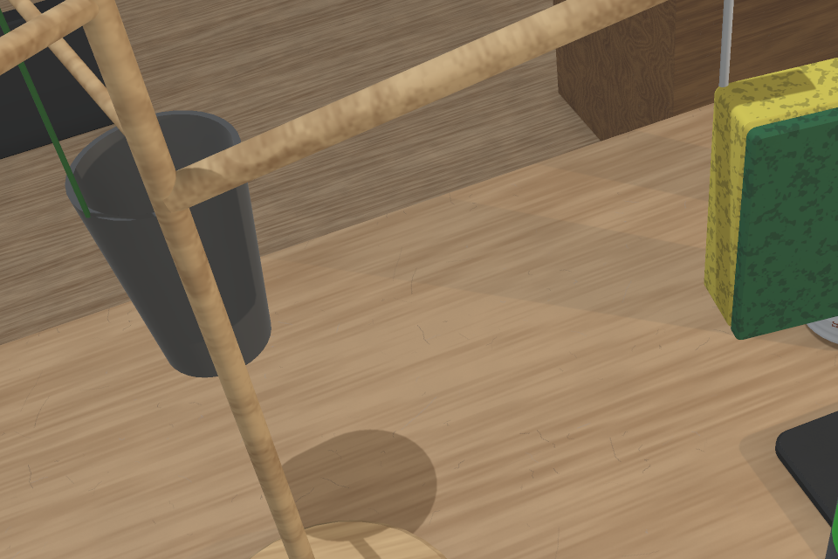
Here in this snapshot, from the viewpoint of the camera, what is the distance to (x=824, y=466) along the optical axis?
1.880 feet

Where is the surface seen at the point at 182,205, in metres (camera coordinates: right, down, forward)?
(-0.073, -0.023, 0.343)

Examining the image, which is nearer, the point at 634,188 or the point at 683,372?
the point at 683,372

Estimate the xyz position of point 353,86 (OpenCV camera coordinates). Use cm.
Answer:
(-13.4, -39.0, 225.0)

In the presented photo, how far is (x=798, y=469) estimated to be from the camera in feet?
1.884

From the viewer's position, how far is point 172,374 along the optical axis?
69.7 cm

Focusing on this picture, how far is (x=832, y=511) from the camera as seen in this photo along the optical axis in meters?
0.553

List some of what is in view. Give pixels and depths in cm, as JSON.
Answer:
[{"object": "cup", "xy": [148, 250], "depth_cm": 45.3}]

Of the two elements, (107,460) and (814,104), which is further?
(107,460)

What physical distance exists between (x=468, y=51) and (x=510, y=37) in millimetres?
13

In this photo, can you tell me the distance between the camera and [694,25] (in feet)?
5.210

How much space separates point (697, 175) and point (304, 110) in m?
1.528

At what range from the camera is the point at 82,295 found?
74.52 inches

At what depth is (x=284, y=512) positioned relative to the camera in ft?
1.486

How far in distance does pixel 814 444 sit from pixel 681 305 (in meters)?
0.129

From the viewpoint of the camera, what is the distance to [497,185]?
789mm

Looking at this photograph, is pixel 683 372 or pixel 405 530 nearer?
pixel 405 530

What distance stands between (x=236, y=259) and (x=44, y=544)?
0.242 meters
